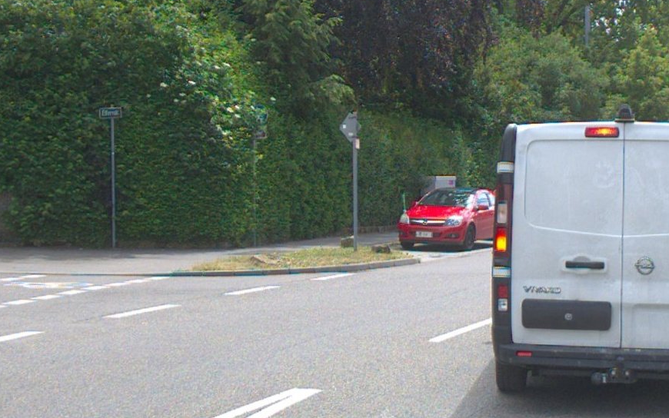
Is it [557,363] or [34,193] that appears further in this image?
[34,193]

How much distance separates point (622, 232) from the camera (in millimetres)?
8245

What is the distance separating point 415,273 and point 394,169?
14.1 m

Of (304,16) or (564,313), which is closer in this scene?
(564,313)

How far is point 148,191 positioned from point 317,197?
18.2ft

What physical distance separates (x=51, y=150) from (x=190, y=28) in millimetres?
4764

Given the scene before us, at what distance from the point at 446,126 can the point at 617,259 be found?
112 feet

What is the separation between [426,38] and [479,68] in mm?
11576

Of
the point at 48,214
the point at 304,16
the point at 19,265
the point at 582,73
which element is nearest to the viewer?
the point at 19,265

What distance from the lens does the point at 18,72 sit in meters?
26.1

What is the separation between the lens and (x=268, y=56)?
32693mm

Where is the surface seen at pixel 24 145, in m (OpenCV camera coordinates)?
(-6.23, -1.23, 25.64)

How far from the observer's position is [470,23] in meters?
40.1

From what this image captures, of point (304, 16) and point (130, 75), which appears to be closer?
point (130, 75)

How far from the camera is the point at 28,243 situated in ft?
85.2

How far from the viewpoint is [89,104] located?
2611cm

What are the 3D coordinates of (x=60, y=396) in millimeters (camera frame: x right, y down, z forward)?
(-1981, 1293, 9241)

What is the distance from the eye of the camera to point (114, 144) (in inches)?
1035

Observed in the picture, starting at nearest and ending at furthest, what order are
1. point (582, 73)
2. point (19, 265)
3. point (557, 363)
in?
point (557, 363), point (19, 265), point (582, 73)

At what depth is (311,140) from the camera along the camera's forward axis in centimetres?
3075

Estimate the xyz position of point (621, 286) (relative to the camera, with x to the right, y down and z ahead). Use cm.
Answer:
(193, 50, 821)

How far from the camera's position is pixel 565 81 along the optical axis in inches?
1880

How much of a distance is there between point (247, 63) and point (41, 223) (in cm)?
625
